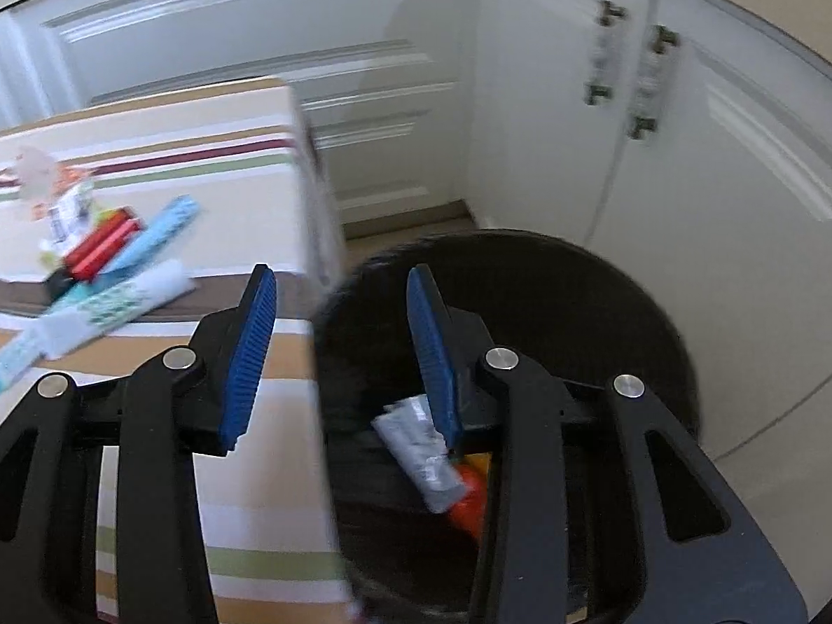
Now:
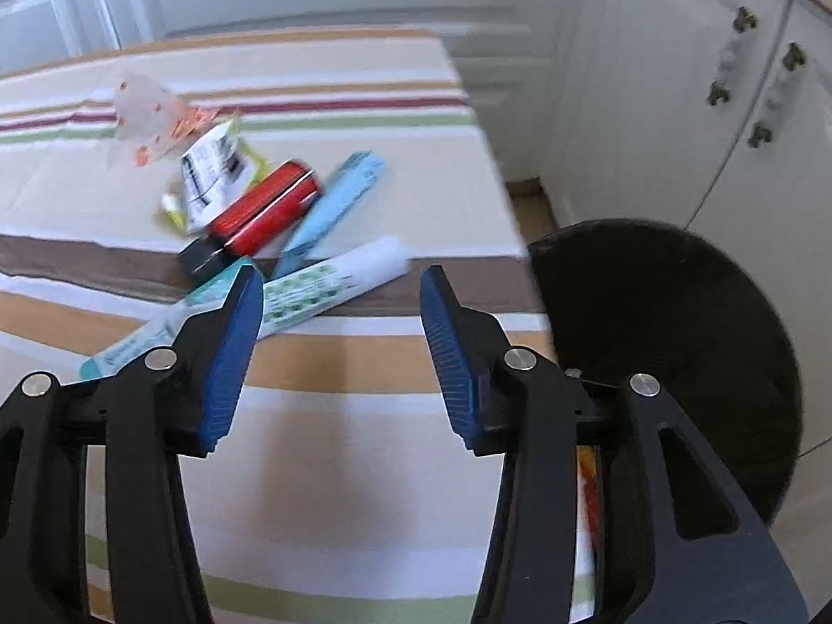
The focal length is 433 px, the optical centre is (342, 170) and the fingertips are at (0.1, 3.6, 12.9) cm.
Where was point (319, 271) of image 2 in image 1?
[124, 287]
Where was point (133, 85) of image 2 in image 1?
[27, 156]
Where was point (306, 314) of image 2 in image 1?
[119, 320]
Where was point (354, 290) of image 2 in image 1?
[152, 301]
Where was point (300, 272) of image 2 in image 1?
[112, 288]
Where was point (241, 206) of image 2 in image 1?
[82, 244]
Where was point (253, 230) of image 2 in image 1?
[90, 261]
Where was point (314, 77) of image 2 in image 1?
[171, 135]
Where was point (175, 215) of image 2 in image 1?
[48, 254]
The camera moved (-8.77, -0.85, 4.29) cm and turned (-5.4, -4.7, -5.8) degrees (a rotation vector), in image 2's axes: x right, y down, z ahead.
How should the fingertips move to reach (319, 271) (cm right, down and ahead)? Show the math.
Match in image 1: (124, 287)
Lens distortion: too large to triangulate
Estimated depth ≈ 15.9 cm
Right of the camera = (x - centre x) * depth / focal length = (319 - 342) * 15.9 / 433 = -0.8 cm
Down from the camera = (y - centre y) * depth / focal length = (271 - 170) * 15.9 / 433 = 3.7 cm
From the fingertips = (right, down, depth) - fingertips = (-0.8, 3.7, 15.9) - (0.1, 3.6, 12.9) = (-0.9, 0.1, 3.0) cm
Between the fingers? no
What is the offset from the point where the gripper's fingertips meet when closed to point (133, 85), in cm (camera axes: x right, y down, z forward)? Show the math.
Match in image 1: (27, 156)
Lens distortion: too large to triangulate
Estimated depth ≈ 23.6 cm
Right of the camera ≈ -12.6 cm
Down from the camera ≈ -5.1 cm
From the fingertips = (right, down, depth) - fingertips = (-12.6, -5.1, 23.6) - (0.1, 3.6, 12.9) = (-12.7, -8.7, 10.7) cm
Between the fingers? no
